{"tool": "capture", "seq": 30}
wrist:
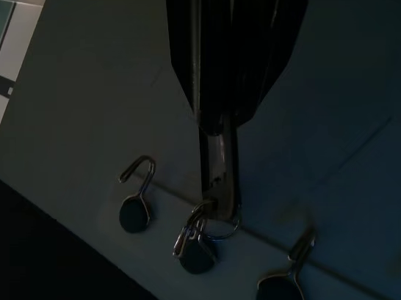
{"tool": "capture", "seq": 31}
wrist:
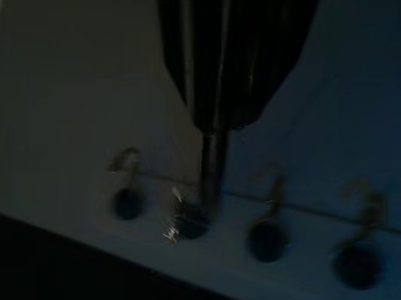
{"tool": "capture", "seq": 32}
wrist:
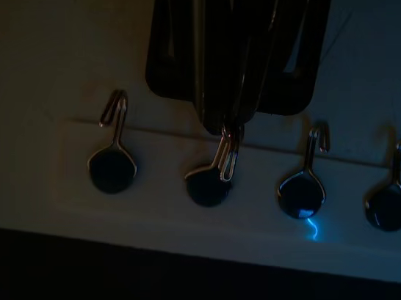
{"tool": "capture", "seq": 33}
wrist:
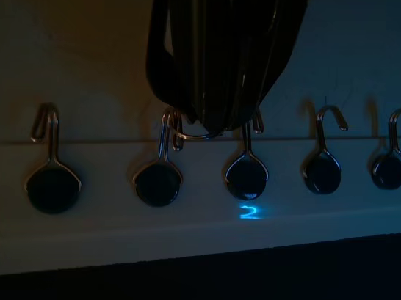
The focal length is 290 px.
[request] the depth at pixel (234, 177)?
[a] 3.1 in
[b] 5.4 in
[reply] [b]
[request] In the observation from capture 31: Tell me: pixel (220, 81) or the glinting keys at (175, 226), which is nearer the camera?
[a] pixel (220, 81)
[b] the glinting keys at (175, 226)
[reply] [a]
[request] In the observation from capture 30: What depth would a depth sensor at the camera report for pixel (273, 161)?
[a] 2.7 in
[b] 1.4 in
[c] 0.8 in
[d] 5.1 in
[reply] [d]
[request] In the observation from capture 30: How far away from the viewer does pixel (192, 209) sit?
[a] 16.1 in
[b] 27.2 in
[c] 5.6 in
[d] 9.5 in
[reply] [c]
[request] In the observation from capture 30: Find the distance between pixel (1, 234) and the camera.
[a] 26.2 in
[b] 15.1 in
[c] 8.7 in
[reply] [c]
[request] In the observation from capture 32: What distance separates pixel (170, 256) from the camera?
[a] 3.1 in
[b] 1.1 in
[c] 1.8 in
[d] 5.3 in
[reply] [d]
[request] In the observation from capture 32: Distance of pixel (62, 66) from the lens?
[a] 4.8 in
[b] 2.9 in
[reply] [a]
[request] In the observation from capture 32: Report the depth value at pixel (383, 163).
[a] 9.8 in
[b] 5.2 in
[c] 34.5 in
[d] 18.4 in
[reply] [b]
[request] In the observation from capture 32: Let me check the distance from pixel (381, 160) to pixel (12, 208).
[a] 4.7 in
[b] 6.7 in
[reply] [b]
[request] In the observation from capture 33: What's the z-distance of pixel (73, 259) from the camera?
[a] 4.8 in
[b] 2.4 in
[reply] [a]
